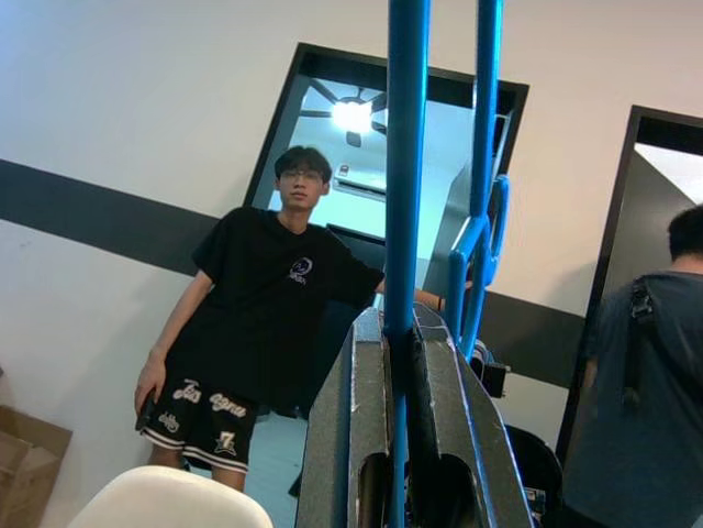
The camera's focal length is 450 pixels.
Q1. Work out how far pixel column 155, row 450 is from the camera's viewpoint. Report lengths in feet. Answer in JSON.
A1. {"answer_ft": 4.1}

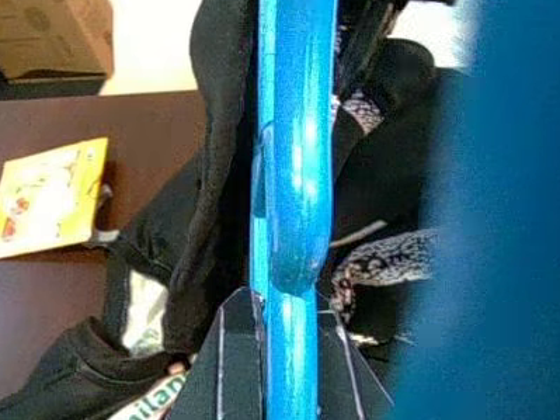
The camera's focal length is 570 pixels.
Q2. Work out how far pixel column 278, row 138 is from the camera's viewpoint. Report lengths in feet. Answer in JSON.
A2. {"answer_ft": 0.2}

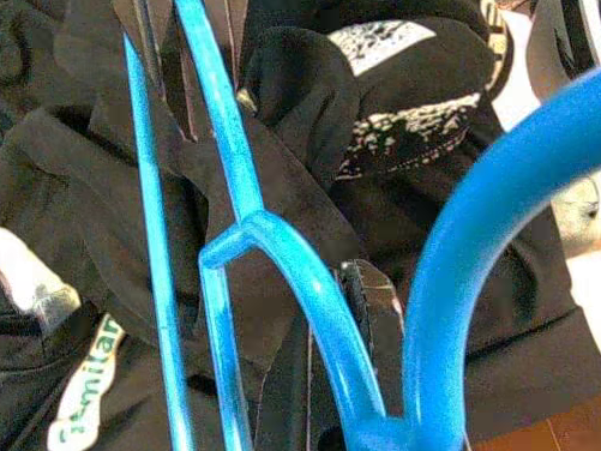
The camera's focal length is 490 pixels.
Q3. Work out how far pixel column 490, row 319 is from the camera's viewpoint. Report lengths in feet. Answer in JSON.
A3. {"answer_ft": 0.9}

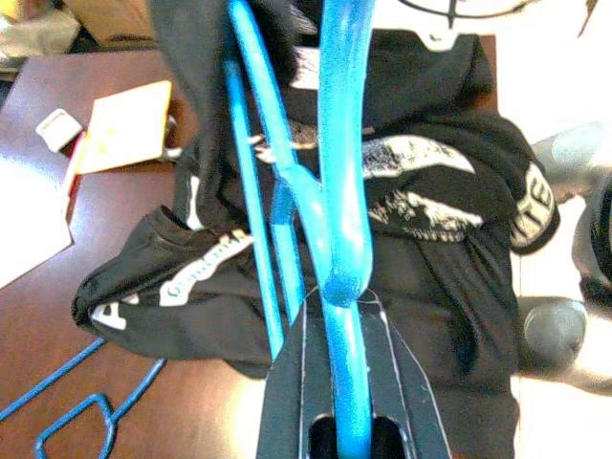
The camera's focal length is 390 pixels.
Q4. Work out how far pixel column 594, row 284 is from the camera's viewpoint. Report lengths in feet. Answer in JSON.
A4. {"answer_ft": 1.2}

